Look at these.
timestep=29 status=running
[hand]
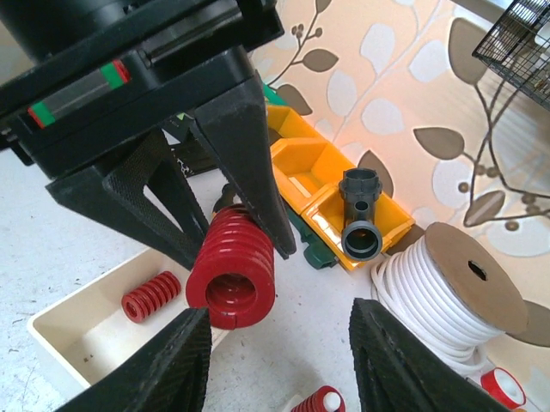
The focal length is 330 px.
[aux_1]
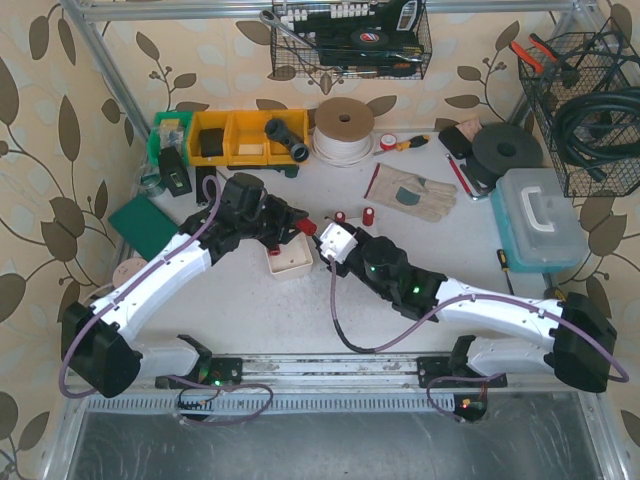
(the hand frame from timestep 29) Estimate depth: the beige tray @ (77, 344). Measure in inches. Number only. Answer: 11.3
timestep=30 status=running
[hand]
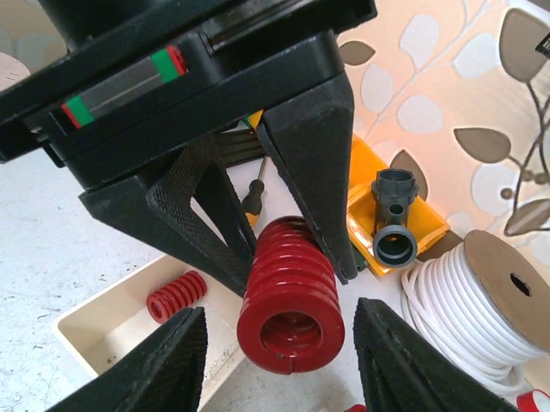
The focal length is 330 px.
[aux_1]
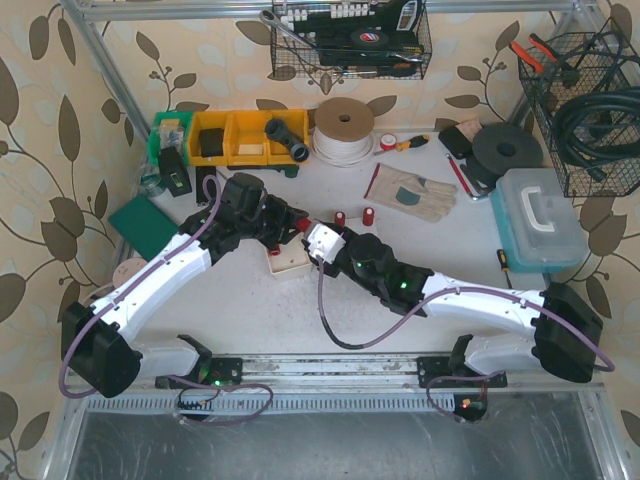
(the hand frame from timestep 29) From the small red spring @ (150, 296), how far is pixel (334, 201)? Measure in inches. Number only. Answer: 13.0
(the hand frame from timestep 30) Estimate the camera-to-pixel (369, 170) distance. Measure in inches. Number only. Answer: 24.8
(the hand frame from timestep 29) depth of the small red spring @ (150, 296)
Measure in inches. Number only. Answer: 12.7
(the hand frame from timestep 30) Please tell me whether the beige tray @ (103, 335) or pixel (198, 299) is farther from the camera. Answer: pixel (198, 299)
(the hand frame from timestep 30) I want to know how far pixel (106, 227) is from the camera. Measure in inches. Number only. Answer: 14.1
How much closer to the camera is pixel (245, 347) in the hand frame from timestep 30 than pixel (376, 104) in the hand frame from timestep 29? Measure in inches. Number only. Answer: 20.3
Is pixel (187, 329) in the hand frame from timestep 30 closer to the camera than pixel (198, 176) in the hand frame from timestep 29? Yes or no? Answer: Yes
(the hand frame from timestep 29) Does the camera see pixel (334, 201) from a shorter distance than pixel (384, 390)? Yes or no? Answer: No
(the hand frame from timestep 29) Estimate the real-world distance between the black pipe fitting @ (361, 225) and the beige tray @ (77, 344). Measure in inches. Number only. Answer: 13.9
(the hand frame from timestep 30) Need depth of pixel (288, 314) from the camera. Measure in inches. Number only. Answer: 3.8
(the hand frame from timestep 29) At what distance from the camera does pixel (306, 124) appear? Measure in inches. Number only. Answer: 27.3
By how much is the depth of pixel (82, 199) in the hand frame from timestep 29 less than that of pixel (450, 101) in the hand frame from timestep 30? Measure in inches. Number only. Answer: 16.7
